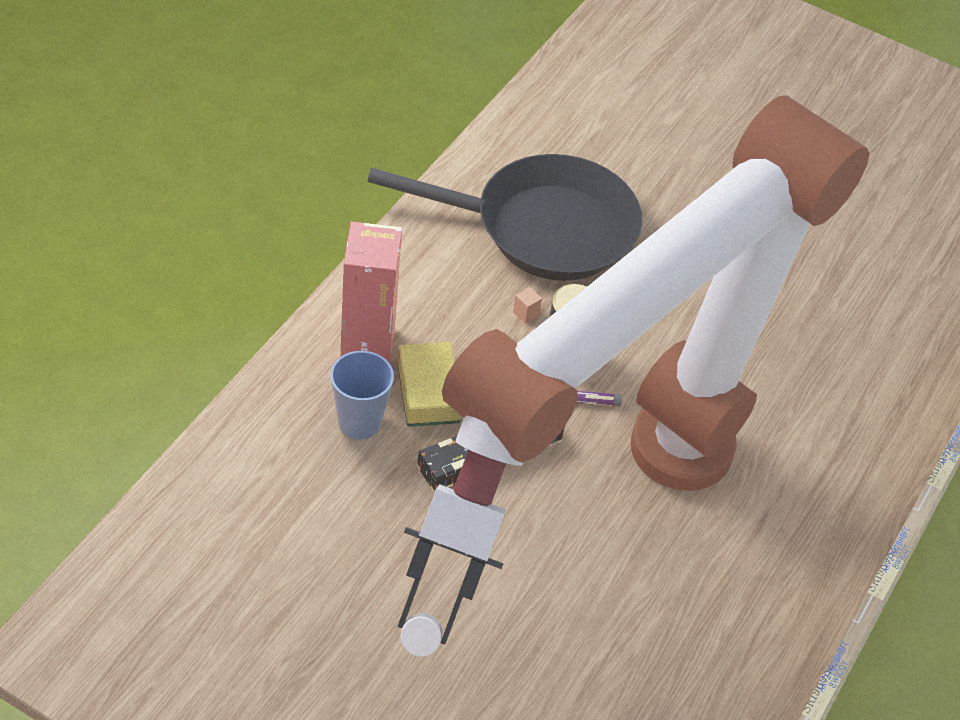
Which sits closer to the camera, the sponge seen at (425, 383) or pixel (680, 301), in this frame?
pixel (680, 301)
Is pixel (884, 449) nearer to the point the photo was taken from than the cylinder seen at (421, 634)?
no
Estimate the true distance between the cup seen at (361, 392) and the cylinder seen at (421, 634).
around 1.4 feet
